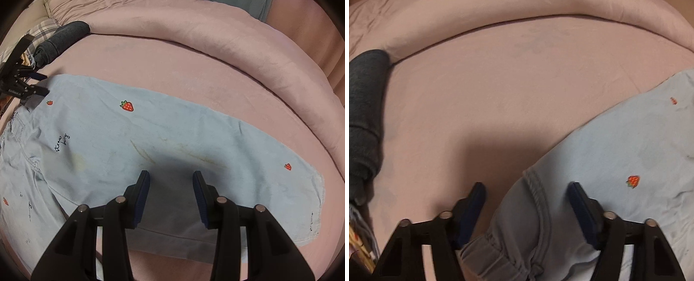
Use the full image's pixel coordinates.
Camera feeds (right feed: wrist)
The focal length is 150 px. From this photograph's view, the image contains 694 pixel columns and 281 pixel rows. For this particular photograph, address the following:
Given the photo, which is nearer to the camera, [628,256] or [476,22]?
[628,256]

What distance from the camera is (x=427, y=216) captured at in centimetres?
10.3

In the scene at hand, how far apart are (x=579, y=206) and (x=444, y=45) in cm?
26.0

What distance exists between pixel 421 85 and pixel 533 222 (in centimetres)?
19.0

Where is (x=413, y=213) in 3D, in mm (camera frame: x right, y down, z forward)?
(-100, 66, 104)

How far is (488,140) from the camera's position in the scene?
124 mm

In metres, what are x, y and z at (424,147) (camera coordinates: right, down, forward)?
(-0.092, 0.006, 0.125)

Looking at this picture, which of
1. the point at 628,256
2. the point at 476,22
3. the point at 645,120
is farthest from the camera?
the point at 476,22

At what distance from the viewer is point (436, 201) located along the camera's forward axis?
0.354ft

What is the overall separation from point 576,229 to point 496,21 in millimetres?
256

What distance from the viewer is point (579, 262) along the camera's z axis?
0.083 metres

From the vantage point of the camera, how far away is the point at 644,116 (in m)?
0.122

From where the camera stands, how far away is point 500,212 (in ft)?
0.327

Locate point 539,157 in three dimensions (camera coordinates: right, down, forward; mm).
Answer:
(14, 13, 118)

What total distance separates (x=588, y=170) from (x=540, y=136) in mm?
47

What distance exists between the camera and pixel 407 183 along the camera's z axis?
11.3cm

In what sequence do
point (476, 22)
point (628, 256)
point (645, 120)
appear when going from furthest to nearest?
point (476, 22), point (645, 120), point (628, 256)

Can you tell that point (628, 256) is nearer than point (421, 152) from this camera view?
Yes

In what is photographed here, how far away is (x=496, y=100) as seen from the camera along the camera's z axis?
13.7 cm

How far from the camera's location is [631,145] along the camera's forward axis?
0.363ft

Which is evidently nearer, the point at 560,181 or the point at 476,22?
the point at 560,181

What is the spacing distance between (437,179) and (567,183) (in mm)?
106

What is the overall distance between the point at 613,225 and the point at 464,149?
119 mm
